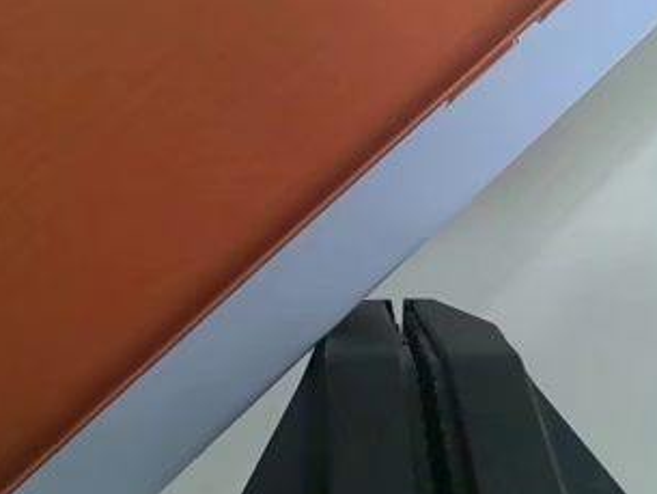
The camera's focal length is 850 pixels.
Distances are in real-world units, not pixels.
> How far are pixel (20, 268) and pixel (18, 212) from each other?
0.6cm
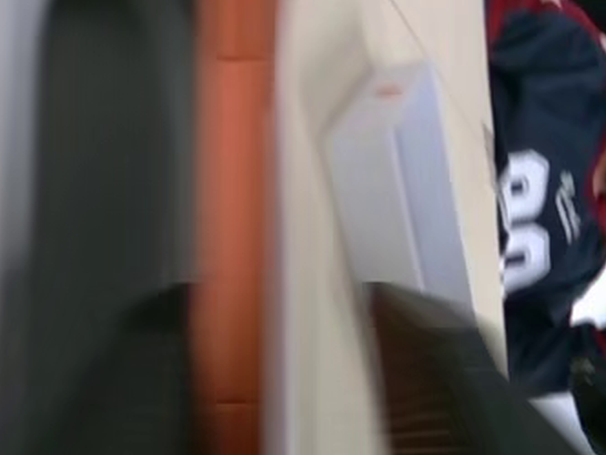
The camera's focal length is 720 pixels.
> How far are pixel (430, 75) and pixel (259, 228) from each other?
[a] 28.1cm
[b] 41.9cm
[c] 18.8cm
a
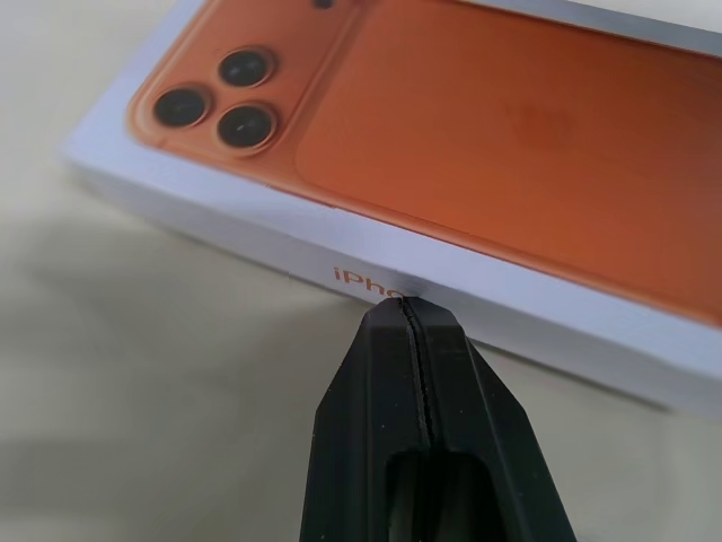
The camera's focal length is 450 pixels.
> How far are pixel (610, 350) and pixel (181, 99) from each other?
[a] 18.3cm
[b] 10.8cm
b
